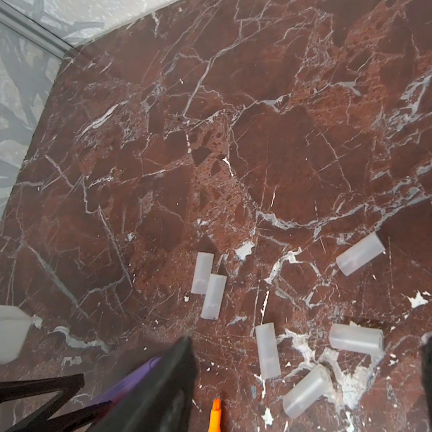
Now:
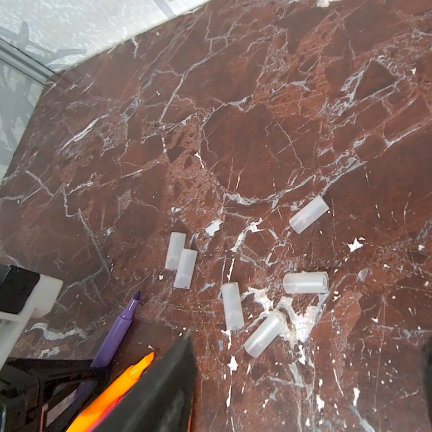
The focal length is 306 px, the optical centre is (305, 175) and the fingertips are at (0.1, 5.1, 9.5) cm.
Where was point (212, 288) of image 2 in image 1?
[244, 323]
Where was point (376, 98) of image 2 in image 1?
out of view
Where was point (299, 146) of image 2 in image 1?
[347, 164]
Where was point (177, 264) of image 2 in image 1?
[204, 290]
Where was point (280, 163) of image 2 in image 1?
[324, 183]
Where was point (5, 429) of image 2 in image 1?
out of view
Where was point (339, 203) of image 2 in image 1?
[398, 243]
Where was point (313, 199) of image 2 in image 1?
[365, 235]
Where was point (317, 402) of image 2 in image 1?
out of view
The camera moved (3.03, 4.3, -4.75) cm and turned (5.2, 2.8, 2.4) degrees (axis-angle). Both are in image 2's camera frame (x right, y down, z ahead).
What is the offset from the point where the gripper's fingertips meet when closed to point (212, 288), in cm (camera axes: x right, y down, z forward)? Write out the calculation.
Same point in image 1: (244, 323)
Lens distortion: small
Corrected for the turn = (244, 323) rotated by (-5.2, -2.8, -2.4) degrees = (232, 364)
Shift in y = 364 - 288 = 76 px
Pixels from centre = 364 - 175 = 189 px
Depth = (focal length · move down - pixels from centre · move ahead) / shift = (306 · 4.3 - 189 · (-4.75)) / 76 = (1315.8 - (-897.75)) / 76 = 2213.55 / 76 = 29.1 cm
Right of the camera ≈ -8.9 cm
Down from the camera ≈ 10.1 cm
Offset = (right, down, depth) - fingertips = (-8.9, 10.1, 29.1) - (0.1, 5.1, 9.5) = (-9.0, 5.0, 19.6) cm
Between the fingers? no
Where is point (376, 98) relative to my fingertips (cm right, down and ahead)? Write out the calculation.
Same point in image 1: out of view, so can't triangulate
Depth by eye ≈ 30.2 cm
Right of the camera ≈ 7.1 cm
Down from the camera ≈ -7.2 cm
Offset = (right, down, depth) - fingertips = (7.1, -7.2, 30.2) - (0.1, 5.1, 9.5) = (7.0, -12.3, 20.7) cm
Between the fingers? no
